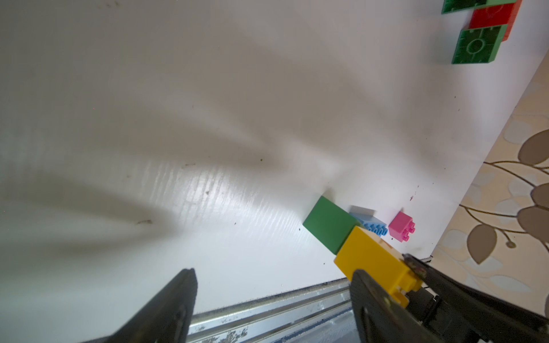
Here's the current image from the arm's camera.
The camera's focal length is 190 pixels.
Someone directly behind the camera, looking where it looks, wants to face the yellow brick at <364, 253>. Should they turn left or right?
Right
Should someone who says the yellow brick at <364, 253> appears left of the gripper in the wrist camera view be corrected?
Yes
